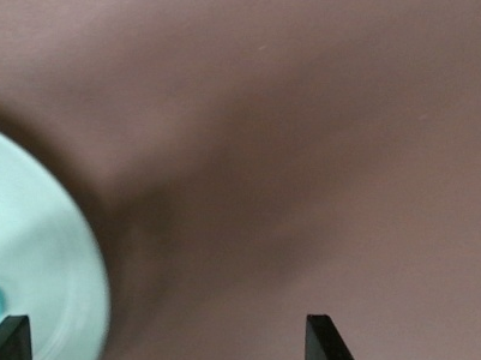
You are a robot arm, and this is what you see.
You point straight at the mint-green plate at column 70, row 252 after moving 2in to the left and 0in up.
Ignoring sideways offset, the mint-green plate at column 70, row 252 is ahead of the fingertips along the approach axis by 2in.
